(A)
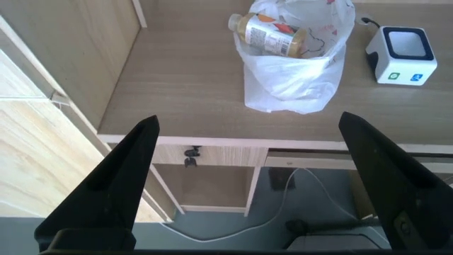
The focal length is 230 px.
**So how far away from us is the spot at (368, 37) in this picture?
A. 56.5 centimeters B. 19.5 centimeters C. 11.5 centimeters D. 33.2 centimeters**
A.

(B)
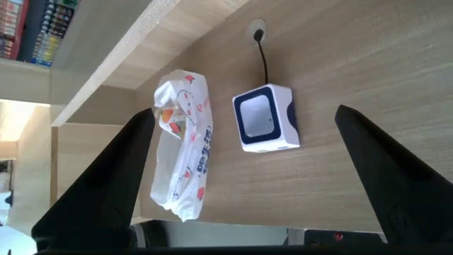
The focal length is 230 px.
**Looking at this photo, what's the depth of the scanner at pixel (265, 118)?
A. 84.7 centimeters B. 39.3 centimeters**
B.

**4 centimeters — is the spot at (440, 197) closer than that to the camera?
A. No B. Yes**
A.

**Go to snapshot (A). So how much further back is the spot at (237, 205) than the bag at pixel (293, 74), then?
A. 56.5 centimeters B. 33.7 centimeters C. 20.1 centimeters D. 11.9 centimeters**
A.

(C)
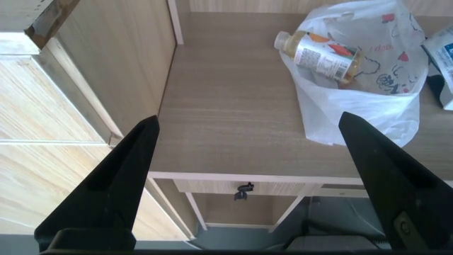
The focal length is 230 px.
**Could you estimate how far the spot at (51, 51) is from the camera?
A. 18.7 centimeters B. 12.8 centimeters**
A.

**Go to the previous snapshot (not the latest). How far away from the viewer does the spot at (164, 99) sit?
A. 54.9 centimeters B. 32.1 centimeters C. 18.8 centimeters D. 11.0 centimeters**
A.

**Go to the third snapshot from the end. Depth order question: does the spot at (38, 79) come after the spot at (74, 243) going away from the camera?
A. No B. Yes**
B.

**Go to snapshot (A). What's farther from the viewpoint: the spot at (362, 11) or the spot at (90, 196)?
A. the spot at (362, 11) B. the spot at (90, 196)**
A.

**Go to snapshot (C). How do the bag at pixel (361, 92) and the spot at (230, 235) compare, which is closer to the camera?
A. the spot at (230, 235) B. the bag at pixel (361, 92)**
B.

